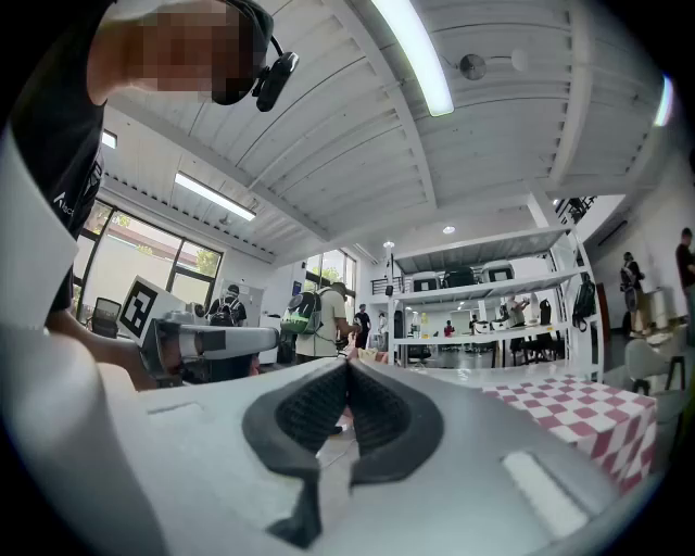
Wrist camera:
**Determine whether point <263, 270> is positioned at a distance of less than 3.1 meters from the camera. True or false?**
false

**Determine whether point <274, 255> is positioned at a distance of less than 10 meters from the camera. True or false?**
true

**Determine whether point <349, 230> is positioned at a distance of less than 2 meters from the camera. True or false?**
false

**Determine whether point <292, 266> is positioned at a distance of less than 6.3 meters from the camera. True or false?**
true

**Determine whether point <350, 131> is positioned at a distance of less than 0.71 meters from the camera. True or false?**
false

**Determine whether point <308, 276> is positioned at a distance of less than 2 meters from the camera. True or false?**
false

